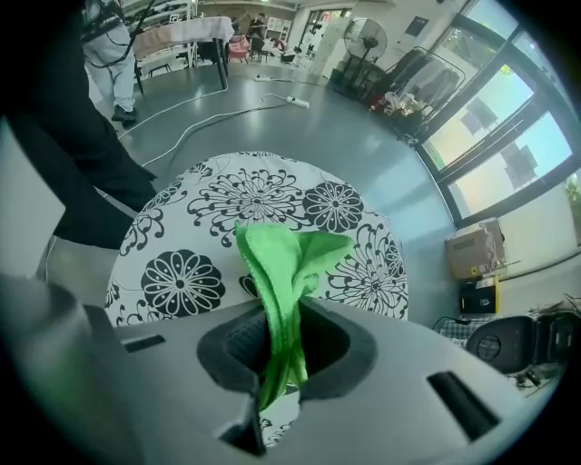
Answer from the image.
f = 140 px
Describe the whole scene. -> A gripper holds a green cloth above a round surface with a black-and-white floral pattern, in a large room with a grey floor. A person in dark trousers stands at the left, and white cables run across the floor. Large windows line the right side, with a cardboard box below them and a standing fan and a clothes rack farther back.
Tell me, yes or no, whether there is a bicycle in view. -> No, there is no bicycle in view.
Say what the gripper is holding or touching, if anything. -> The gripper is holding a bright green cloth.
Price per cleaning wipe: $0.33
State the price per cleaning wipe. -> The price per cleaning wipe is $0.33.
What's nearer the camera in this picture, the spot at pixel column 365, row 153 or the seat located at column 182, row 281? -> the seat located at column 182, row 281
